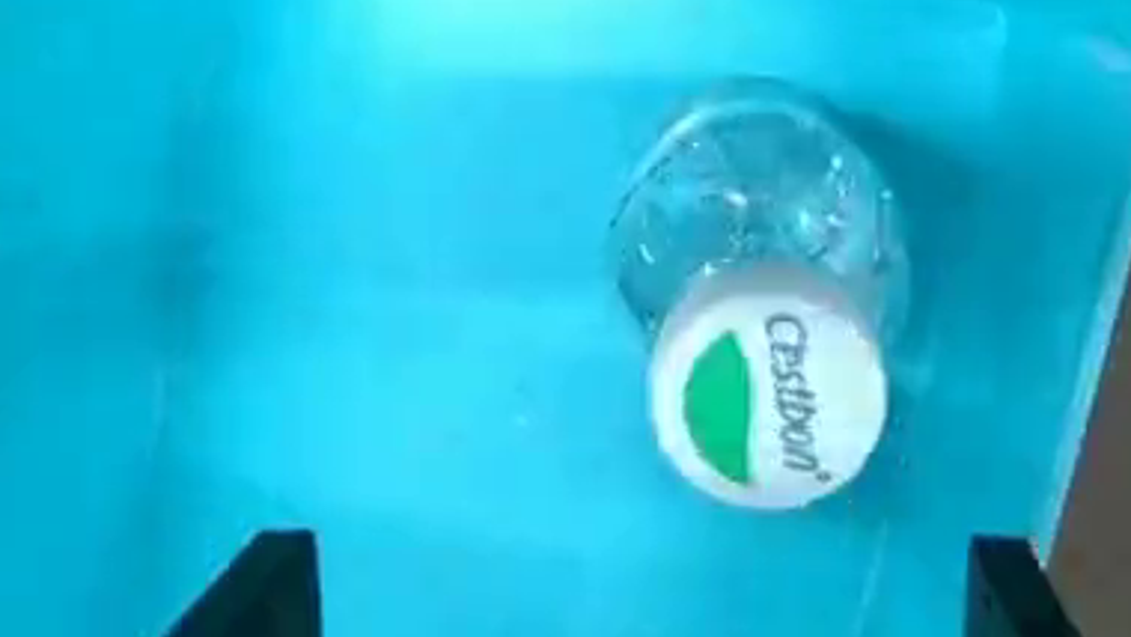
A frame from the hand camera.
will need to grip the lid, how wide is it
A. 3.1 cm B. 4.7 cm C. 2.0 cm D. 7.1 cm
A

